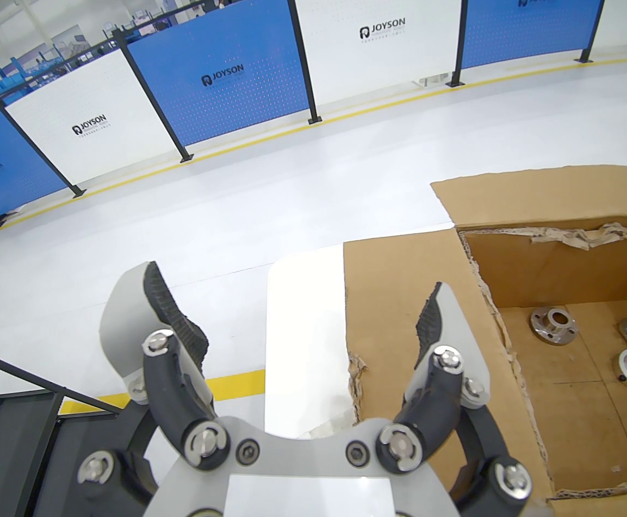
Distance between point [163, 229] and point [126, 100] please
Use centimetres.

around 149 cm

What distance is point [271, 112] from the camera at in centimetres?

around 263 cm

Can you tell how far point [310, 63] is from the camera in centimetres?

around 240 cm

